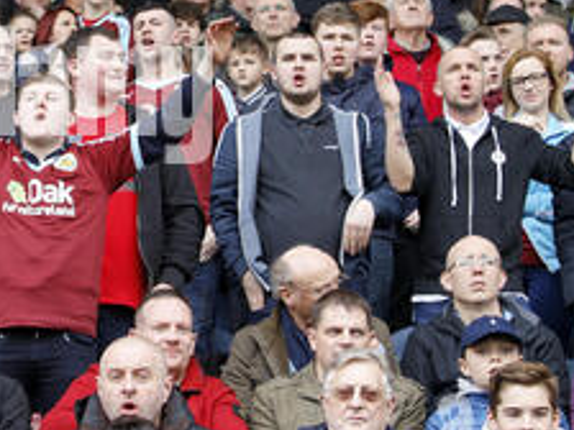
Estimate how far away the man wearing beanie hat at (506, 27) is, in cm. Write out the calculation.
Edge pixels: (496, 7), (523, 47)
True size ≈ 25.1 cm
Size in pixels = √((523 − 496)² + (47 − 7)²) = 48 px
Focal length ≈ 1700 px
Depth = focal length × true size ÷ size in pixels = 1700 × 25.1 ÷ 48 = 889.0 cm
